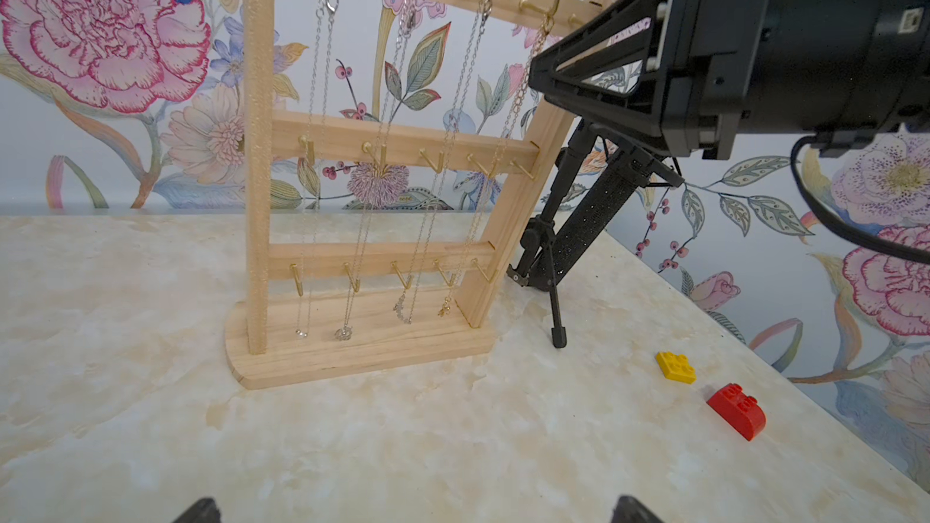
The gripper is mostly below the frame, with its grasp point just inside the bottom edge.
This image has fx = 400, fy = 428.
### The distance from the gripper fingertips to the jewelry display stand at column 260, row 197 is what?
19.8 cm

